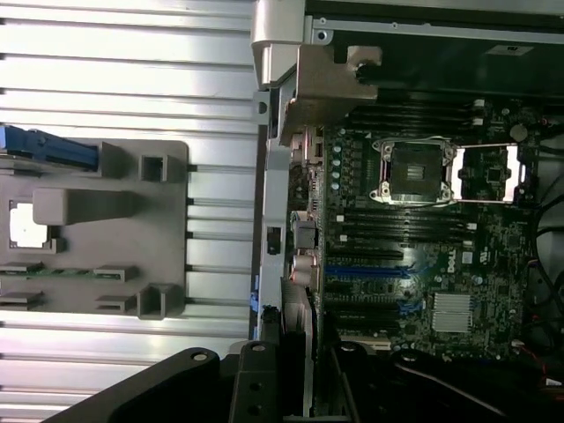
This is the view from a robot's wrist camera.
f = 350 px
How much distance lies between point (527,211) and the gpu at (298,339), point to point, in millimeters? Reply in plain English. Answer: The distance of point (527,211) from the gpu at (298,339) is about 392 millimeters.
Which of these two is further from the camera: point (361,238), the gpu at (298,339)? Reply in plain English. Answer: When point (361,238) and the gpu at (298,339) are compared by camera distance, the farther is point (361,238).
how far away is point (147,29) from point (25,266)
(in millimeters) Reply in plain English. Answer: The actual distance between point (25,266) and point (147,29) is close to 305 millimeters.
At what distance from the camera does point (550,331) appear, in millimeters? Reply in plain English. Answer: Relative to the camera, point (550,331) sits at a depth of 393 millimeters.
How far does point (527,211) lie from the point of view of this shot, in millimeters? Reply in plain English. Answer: The camera is separated from point (527,211) by 396 millimeters.
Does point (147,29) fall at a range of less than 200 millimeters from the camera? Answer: no
